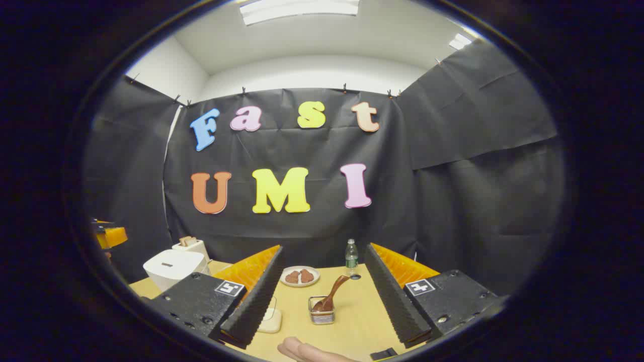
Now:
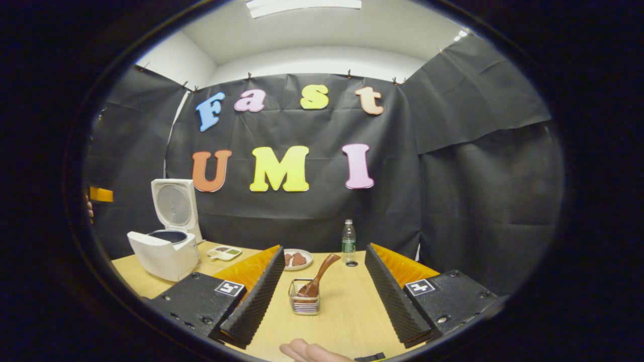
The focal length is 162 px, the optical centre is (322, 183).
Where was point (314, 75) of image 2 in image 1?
[310, 90]
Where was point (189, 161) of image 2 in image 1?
[188, 182]
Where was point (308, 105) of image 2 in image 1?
[305, 124]
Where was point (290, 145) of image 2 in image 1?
[289, 167]
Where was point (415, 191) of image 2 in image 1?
[411, 206]
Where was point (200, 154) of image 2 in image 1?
[199, 176]
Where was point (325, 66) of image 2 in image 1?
[321, 77]
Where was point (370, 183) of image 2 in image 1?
[368, 202]
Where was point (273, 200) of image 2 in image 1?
[276, 221]
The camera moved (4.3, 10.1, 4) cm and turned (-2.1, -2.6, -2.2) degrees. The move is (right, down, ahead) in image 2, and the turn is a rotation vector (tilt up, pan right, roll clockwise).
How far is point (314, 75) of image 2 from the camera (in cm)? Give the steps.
Same point in image 1: (310, 90)
Lens distortion: too large to triangulate
Estimated depth ≈ 101.8 cm
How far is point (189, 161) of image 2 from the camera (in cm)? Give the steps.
Same point in image 1: (188, 182)
Lens distortion: too large to triangulate
Estimated depth ≈ 85.7 cm
